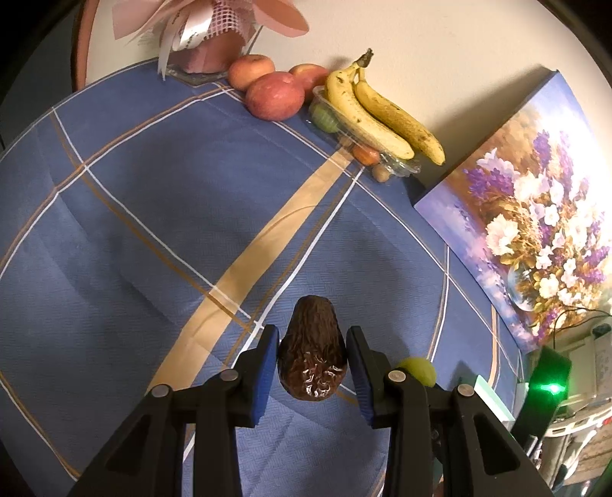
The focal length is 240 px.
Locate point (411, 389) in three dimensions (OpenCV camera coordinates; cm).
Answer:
(3.4, 4.0, 6.5)

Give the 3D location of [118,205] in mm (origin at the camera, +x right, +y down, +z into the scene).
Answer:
(-163, -54, 145)

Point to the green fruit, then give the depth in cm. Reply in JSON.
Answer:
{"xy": [419, 369], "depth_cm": 18.9}

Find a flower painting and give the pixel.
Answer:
(536, 213)

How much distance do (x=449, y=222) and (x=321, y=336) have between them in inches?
13.13

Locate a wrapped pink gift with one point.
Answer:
(206, 34)

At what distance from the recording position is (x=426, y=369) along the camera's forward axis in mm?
195

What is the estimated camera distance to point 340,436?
16.5 centimetres

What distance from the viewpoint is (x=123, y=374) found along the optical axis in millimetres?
111

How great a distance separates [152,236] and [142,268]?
27 mm

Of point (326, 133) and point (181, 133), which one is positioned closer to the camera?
point (181, 133)

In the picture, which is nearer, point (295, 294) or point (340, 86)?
point (295, 294)

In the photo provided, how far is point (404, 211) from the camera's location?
0.32 m

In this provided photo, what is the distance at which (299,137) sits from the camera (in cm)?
27.6

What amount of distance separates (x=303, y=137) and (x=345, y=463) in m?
0.38

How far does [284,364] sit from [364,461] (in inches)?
6.44

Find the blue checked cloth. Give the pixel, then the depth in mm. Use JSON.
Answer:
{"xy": [152, 229], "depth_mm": 156}

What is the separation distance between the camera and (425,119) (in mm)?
303

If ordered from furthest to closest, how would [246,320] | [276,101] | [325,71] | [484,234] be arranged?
[484,234], [325,71], [276,101], [246,320]

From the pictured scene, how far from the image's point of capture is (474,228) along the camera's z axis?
0.32m

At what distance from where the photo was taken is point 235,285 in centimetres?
17.4
